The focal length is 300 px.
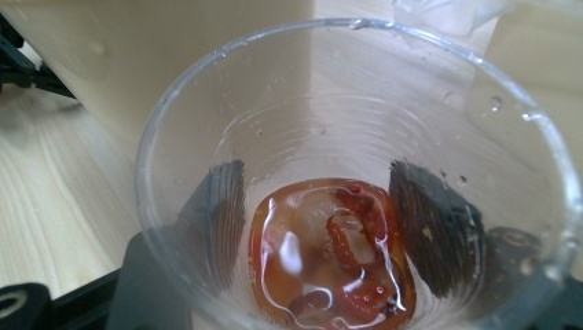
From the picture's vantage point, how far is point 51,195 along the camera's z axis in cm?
20.4

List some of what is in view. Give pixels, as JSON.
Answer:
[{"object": "clear plastic cup", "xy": [351, 180]}]

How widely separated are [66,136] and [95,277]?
0.440 ft

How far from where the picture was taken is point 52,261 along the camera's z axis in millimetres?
174

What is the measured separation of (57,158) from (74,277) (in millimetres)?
106

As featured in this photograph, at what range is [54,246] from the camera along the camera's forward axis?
0.18m

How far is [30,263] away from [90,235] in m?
0.03

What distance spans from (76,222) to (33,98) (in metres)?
0.17

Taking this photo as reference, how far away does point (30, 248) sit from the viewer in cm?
18.1

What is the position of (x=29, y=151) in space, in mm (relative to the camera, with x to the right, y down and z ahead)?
(-206, -10, 233)

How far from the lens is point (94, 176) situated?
0.21 m

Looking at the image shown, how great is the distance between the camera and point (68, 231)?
18.6cm

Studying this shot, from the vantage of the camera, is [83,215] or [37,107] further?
[37,107]

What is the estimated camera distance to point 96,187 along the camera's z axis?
205 mm

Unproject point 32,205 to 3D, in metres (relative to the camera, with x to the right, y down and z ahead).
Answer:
(-0.175, 0.028, 0.201)

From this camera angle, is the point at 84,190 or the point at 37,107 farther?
the point at 37,107

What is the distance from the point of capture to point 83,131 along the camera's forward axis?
24.3 centimetres
